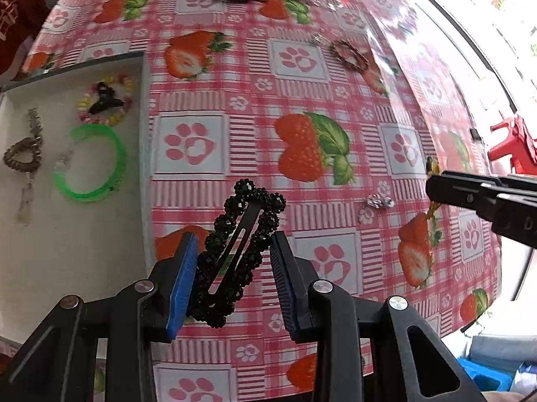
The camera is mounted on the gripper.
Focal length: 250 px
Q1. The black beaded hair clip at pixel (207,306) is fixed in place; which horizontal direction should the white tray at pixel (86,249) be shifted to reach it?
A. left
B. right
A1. B. right

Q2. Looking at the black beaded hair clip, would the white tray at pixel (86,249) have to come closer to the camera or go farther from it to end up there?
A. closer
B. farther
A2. A. closer

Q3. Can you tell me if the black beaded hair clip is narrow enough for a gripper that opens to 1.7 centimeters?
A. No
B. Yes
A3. A. No

